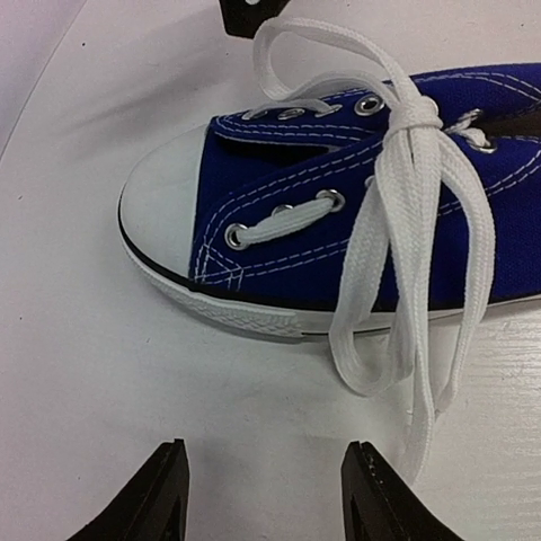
Please estimate the fingertips' distance from the shoe. Give it in cm.
It's 7.3 cm.
